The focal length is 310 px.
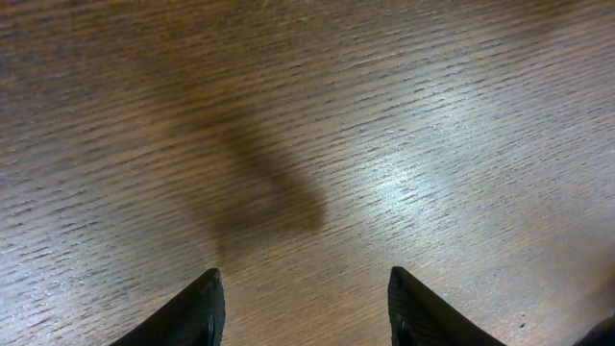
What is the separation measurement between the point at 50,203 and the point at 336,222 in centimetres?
8.1

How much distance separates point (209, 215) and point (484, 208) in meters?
0.111

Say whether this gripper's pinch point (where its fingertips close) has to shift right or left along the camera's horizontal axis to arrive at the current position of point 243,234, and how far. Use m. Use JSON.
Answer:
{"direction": "left", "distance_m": 0.019}

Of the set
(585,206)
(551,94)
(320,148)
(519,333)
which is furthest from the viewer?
(519,333)

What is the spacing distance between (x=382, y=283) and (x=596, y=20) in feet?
0.401

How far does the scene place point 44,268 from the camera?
0.082 meters

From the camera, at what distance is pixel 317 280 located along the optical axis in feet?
0.385

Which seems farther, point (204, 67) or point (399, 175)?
point (399, 175)

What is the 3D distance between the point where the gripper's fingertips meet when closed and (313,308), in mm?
34

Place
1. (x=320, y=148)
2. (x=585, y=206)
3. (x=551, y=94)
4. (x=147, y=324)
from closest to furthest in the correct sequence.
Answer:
(x=147, y=324)
(x=320, y=148)
(x=551, y=94)
(x=585, y=206)

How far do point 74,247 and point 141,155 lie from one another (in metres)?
0.032

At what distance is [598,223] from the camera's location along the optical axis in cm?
16.8

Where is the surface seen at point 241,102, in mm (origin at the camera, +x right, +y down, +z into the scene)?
(-17, -19, 81)

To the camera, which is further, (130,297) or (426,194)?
(426,194)

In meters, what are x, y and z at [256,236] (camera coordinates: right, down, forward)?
(-0.017, 0.020, 0.100)

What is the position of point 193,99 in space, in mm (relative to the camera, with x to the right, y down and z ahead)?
(-28, -18, 77)

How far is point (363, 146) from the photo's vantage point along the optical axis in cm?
9.9

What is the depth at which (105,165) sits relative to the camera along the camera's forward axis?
7.7cm

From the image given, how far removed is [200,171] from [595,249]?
22.3 cm

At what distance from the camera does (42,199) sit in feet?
0.247

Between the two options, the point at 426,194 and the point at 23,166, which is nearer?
the point at 23,166

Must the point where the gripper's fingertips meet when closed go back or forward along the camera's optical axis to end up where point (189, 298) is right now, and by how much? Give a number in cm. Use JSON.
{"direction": "back", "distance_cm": 2.2}

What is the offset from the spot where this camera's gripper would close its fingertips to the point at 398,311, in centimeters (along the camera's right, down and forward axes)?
(2.6, 0.4, -0.9)

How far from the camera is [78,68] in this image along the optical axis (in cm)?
6.7

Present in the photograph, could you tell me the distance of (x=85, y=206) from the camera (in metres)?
0.079

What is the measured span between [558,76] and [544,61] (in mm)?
11

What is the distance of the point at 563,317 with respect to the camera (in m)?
0.208
